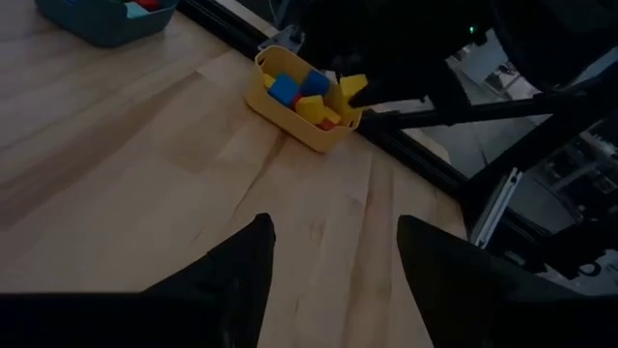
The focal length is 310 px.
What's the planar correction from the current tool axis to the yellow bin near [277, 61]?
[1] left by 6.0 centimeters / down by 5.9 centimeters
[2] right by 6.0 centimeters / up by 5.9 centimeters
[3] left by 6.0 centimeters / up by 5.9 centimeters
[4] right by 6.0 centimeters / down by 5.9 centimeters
[3]
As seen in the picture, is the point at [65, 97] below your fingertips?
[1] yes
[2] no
[2]
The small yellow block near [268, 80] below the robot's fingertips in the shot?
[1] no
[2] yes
[1]
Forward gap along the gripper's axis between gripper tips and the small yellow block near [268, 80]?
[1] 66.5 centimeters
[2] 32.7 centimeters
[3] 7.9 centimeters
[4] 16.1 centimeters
[2]
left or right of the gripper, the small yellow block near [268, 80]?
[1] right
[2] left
[2]
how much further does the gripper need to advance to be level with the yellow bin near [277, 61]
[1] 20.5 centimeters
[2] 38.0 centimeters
[2]
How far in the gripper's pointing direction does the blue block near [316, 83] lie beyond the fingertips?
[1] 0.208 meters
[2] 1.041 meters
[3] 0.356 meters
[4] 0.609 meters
[3]
